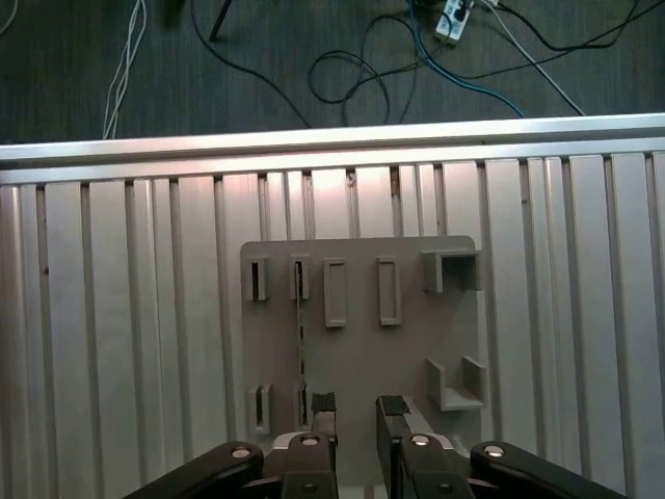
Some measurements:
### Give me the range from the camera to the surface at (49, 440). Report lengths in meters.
about 0.359m

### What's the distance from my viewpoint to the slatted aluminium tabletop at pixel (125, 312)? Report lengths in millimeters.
about 363mm

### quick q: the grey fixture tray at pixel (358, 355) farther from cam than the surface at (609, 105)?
no

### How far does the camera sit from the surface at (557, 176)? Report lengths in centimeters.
about 37.5cm

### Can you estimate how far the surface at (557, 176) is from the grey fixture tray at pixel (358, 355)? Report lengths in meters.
about 0.244m

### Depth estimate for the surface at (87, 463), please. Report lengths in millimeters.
about 358mm

